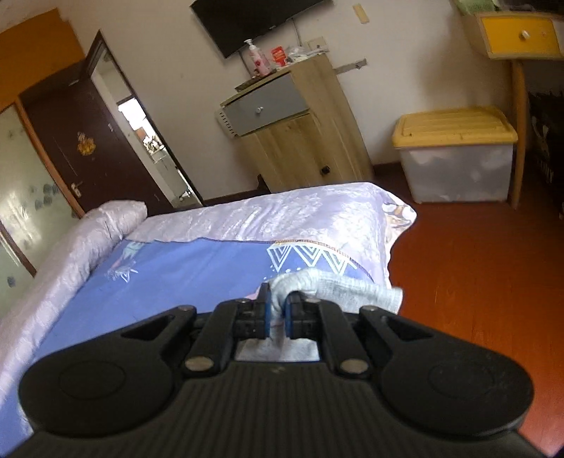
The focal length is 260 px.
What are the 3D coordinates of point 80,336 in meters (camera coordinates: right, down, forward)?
(-0.495, 0.276, 0.485)

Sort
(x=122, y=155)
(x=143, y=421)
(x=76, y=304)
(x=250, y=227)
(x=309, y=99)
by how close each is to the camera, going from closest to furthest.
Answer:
(x=143, y=421)
(x=250, y=227)
(x=76, y=304)
(x=309, y=99)
(x=122, y=155)

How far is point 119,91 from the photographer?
2259 mm

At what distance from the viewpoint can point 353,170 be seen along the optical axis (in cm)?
106.6

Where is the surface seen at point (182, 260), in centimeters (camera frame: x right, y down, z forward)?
(-18.8, 6.7, 50.2)

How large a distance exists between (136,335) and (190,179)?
7.240ft

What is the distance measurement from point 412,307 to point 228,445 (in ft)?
2.492

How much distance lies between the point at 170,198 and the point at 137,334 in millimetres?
2941

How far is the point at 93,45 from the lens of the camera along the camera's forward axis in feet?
4.999

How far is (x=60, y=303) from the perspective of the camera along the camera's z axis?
66.9 cm

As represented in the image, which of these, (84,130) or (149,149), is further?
(149,149)

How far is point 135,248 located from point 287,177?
2.210 ft

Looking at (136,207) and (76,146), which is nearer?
(136,207)

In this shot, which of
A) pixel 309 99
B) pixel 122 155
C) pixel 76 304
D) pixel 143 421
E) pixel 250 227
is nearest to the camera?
pixel 143 421

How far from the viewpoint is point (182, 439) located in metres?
0.033

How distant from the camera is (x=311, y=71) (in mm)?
875

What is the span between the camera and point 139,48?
54.59 inches

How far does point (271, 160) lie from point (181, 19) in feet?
3.585

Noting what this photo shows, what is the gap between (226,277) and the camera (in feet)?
1.276

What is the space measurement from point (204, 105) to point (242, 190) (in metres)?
0.669

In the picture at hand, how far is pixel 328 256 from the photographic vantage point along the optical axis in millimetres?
308

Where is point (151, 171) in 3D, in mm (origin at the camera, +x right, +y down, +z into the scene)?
(-1364, -602, 2595)

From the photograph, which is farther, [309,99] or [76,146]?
[76,146]
